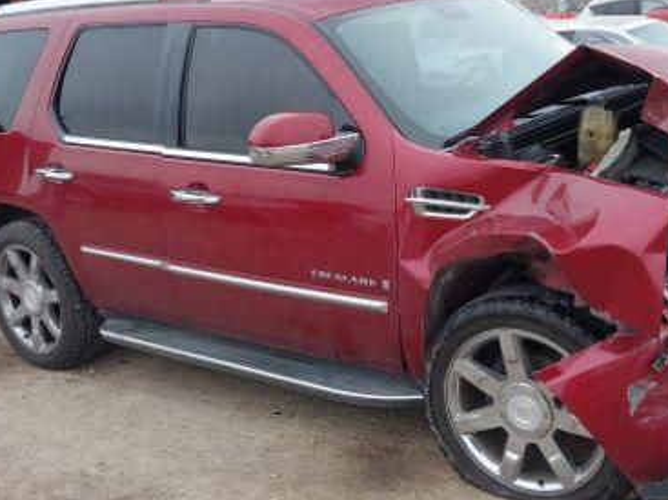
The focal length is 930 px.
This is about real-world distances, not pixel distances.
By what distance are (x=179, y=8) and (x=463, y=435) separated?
7.45 ft

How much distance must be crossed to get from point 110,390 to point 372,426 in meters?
1.54

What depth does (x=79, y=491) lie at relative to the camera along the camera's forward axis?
152 inches

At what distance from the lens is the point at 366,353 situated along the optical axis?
3.68m

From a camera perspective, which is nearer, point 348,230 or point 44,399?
point 348,230

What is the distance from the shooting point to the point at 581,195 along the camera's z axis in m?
2.86

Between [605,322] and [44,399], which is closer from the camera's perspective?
[605,322]

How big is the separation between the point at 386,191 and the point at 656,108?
3.21 feet

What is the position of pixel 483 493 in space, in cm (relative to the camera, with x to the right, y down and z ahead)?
(56, 91, 343)

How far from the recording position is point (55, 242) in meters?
4.93

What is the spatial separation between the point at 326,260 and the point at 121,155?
1260mm

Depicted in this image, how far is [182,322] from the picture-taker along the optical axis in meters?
4.43

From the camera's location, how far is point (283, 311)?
12.7 feet

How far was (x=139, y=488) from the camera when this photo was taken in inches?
151

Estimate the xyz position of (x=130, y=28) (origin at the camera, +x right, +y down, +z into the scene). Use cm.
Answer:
(-94, -103, 442)

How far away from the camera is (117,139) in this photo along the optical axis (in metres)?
4.38

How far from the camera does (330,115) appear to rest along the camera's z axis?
3621mm

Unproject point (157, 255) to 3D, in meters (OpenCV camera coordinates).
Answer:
(-0.80, 0.03, 4.30)

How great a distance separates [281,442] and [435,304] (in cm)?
115

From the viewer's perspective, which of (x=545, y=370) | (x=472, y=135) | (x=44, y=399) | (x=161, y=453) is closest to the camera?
(x=545, y=370)

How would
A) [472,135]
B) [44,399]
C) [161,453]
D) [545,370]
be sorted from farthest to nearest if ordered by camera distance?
1. [44,399]
2. [161,453]
3. [472,135]
4. [545,370]

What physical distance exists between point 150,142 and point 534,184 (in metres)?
1.93
